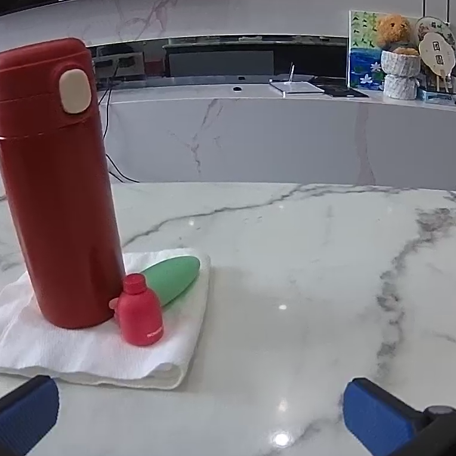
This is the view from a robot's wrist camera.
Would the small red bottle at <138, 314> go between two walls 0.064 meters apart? Yes
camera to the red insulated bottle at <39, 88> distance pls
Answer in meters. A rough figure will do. 0.20 meters
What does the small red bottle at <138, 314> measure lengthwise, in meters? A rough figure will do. 0.04 meters
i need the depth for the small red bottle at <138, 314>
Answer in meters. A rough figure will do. 0.26 meters
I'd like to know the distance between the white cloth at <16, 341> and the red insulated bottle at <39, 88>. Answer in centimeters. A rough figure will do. 16 centimeters
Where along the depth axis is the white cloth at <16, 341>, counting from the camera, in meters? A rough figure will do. 0.28 meters
